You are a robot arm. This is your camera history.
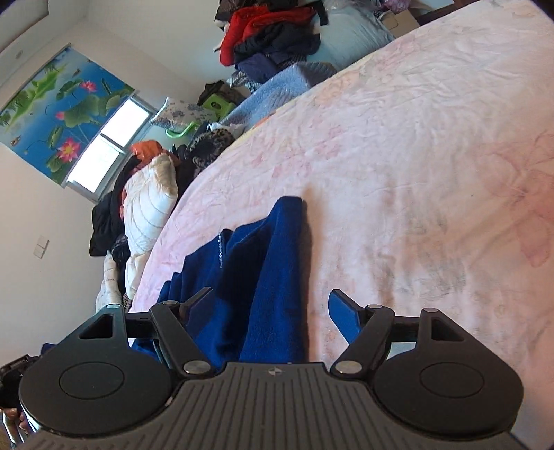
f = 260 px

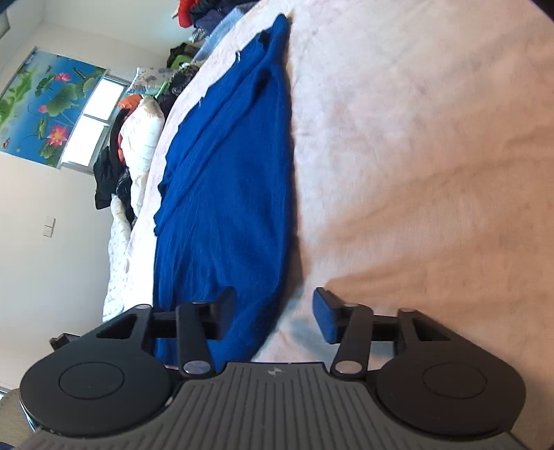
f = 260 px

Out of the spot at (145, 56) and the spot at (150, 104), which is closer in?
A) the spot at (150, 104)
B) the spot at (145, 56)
A
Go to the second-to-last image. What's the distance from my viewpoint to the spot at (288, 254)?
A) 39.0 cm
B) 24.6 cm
B
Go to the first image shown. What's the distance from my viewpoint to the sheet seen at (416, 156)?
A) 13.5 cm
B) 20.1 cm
B
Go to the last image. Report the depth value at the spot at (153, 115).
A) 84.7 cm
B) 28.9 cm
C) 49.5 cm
A
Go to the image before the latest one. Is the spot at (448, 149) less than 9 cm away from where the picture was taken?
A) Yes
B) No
B
